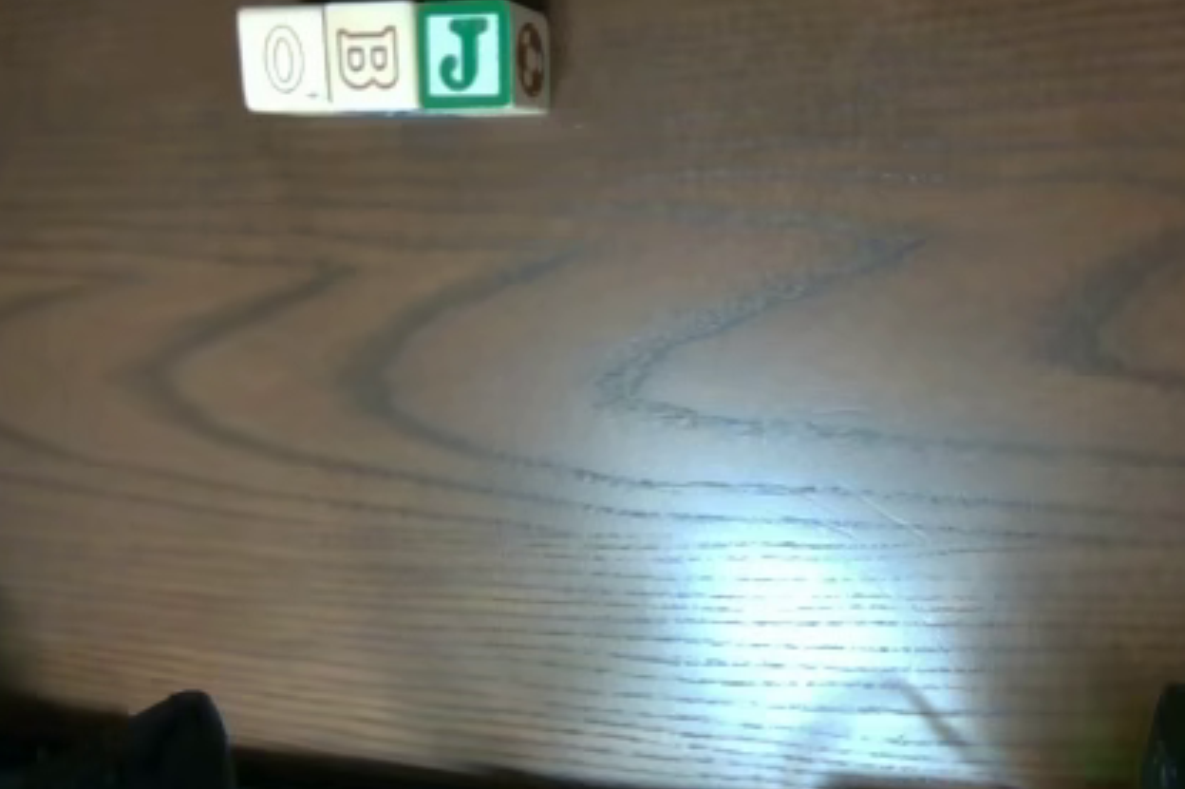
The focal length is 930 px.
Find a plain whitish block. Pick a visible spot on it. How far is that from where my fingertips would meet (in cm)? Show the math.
Where the fingertips would meet: at (665, 768), depth ≈ 9.5 cm
Plain whitish block: at (280, 29), depth ≈ 27.7 cm
Forward = object depth - fingertip depth = 27.7 - 9.5 = 18.2 cm
Right of the fingertips ≈ -11.7 cm
Down from the fingertips ≈ -15.6 cm
Straight-line distance = √(forward² + right² + down²) = √(18.2² + (-11.7)² + (-15.6)²) = 26.7 cm
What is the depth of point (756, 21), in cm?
27.0
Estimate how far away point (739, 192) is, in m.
0.284
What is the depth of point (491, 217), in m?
0.309
